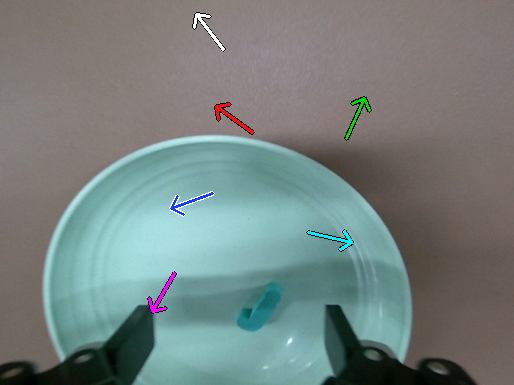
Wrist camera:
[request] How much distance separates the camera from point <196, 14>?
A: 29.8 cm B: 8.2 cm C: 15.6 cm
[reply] C
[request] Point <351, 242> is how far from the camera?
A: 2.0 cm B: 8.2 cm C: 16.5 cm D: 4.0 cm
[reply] C
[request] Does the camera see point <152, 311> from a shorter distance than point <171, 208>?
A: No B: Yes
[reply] B
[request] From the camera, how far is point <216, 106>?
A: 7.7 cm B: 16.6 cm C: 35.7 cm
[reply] B
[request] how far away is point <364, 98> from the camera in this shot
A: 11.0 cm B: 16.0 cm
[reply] B
